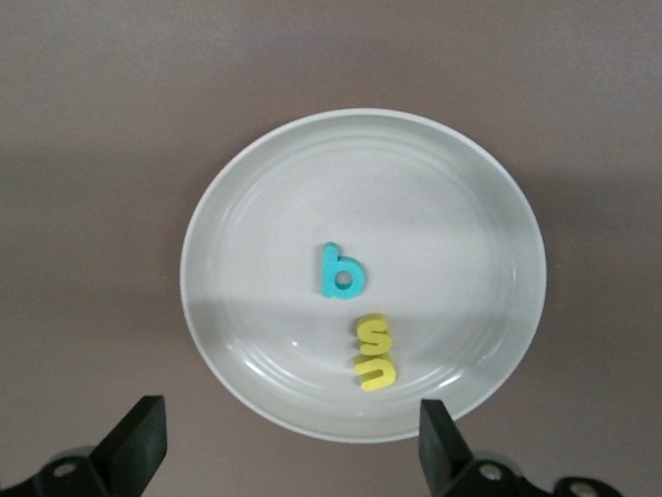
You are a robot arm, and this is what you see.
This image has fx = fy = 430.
How far from the camera would you say the spot at pixel 83,221 is in meters? Answer in JSON.
Answer:
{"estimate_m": 0.257}
From where this photo was taken, how far away is the spot at pixel 344,135 in meters? Answer in JSON.
Answer:
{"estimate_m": 0.223}
Of the two, the spot at pixel 212,174 and the spot at pixel 499,168, which is closest to the camera? Answer in JSON.
Answer:
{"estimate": "spot at pixel 499,168"}
Depth check: which is nearer the camera, the spot at pixel 398,300 or the spot at pixel 85,419? Answer in JSON.
Answer:
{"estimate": "spot at pixel 398,300"}
At what distance from the camera does the spot at pixel 558,353 appear in meters? Answer in JSON.
Answer:
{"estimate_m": 0.269}
Say how far the spot at pixel 398,300 is from the spot at pixel 85,419. Measure in meters. Answer in JSON.
Answer:
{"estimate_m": 0.241}
